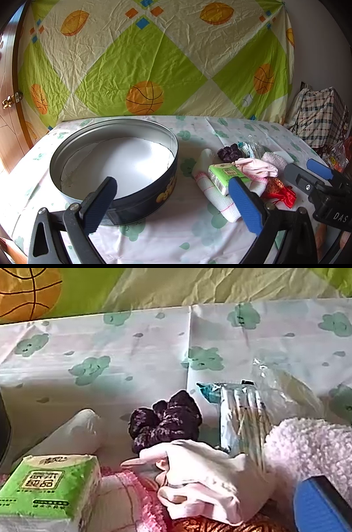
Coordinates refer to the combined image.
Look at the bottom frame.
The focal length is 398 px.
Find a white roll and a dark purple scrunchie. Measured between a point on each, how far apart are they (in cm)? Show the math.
White roll: at (77, 430), depth ≈ 29.3 cm
Dark purple scrunchie: at (163, 420), depth ≈ 29.4 cm
Difference across the image ≈ 6.5 cm
Depth difference = 29.4 - 29.3 = 0.1 cm
Total distance = √(difference across the image² + depth difference²) = √(6.5² + 0.1²) = 6.5 cm
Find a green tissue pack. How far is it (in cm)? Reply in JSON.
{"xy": [44, 500], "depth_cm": 19.2}
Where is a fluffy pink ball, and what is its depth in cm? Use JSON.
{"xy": [331, 458], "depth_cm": 20.4}
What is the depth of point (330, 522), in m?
0.086
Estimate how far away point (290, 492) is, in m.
0.199
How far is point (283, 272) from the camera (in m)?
0.513
